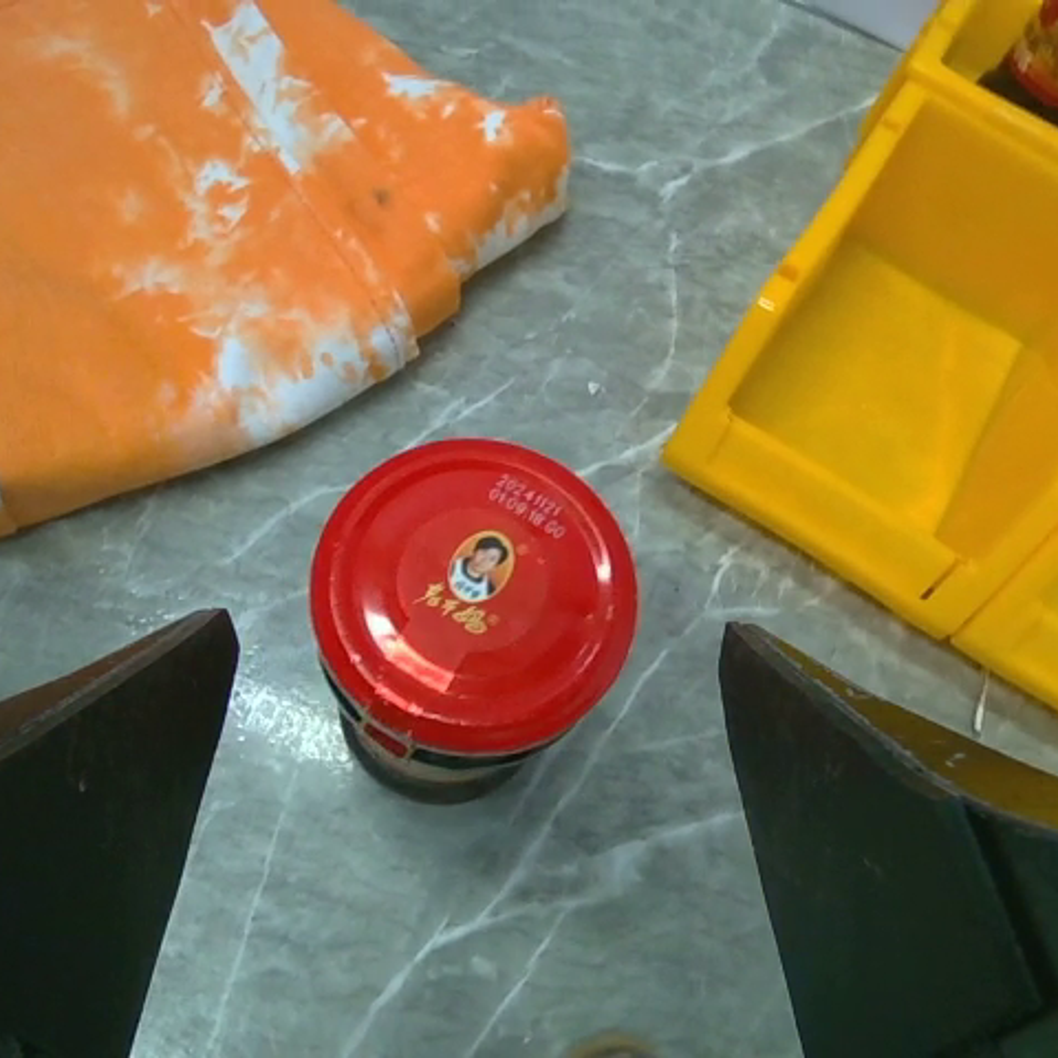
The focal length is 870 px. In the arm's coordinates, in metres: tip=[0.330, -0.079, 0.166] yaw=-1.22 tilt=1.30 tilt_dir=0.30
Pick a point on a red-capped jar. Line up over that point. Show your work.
Red-capped jar: pixel (472, 600)
Where the gripper would land: (461, 669)
Gap right in the picture ≈ 0.002 m
Gap up in the picture ≈ 0.014 m
Picture right, in the arm's axes = (cos(yaw), sin(yaw)) = (cos(-1.22), sin(-1.22)) = (0.344, -0.939)
Picture up, in the arm's axes = (-sin(yaw), cos(yaw)) = (0.939, 0.344)
Move = gap right · picture right + gap up · picture up = 0.002 · (0.344, -0.939) + 0.014 · (0.939, 0.344) = (0.014, 0.003) m
New position = tip + move = (0.330, -0.079) + (0.014, 0.003) = (0.344, -0.076) m
Length of the move = √(0.014² + 0.003²) = 0.014 m
Lined up before moving (within 0.02 m)? 0.014 < 0.02, so yes
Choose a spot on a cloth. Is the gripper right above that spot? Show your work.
Cloth: pixel (124, 236)
Where the gripper would land: (461, 669)
Gap right in the picture ≈ -0.119 m
Gap up in the picture ≈ 0.181 m
Picture right, in the arm's axes = (cos(yaw), sin(yaw)) = (cos(-1.22), sin(-1.22)) = (0.344, -0.939)
Picture up, in the arm's axes = (-sin(yaw), cos(yaw)) = (0.939, 0.344)
Move = gap right · picture right + gap up · picture up = -0.119 · (0.344, -0.939) + 0.181 · (0.939, 0.344) = (0.129, 0.174) m
New position = tip + move = (0.330, -0.079) + (0.129, 0.174) = (0.459, 0.095) m
Length of the move = √(0.129² + 0.174²) = 0.217 m
Lined up (within 0.02 m)? 0.217 ≥ 0.02, so no
